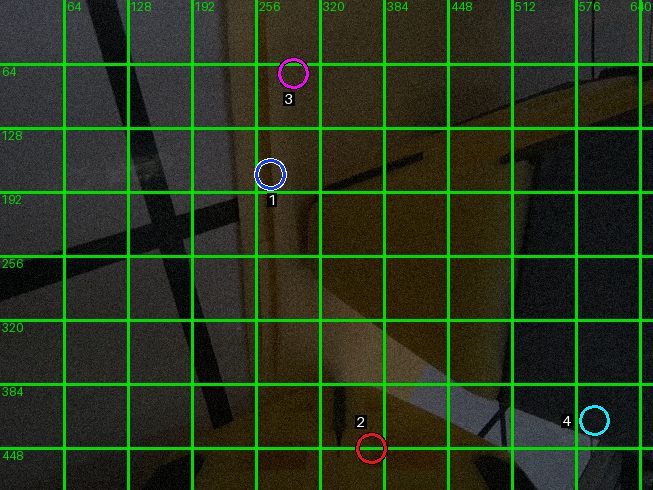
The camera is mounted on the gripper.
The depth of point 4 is 62 mm.
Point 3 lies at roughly 81 mm from the camera.
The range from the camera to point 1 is 80 mm.
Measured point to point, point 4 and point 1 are 65 mm apart.
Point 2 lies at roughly 69 mm from the camera.
